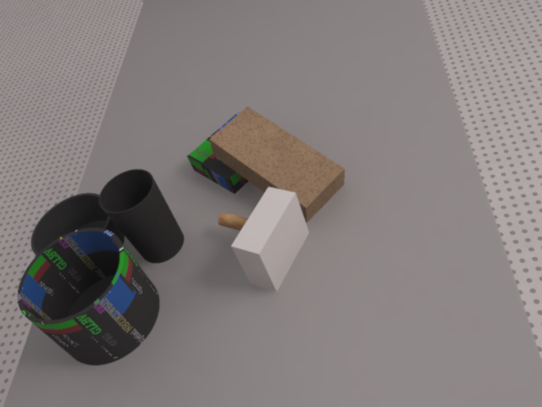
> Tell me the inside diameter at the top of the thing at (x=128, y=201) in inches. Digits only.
2.4
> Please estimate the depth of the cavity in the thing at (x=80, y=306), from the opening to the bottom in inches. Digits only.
3.2
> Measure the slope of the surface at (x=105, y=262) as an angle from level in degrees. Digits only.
90
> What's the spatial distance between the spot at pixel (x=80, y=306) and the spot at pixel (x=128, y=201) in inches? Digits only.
5.2
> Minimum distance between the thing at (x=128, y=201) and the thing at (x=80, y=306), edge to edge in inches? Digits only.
0.6
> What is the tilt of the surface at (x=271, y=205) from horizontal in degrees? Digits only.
0
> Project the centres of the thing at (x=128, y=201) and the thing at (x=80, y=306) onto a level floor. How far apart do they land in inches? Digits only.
4.1
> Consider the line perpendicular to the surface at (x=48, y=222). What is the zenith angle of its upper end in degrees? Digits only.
83
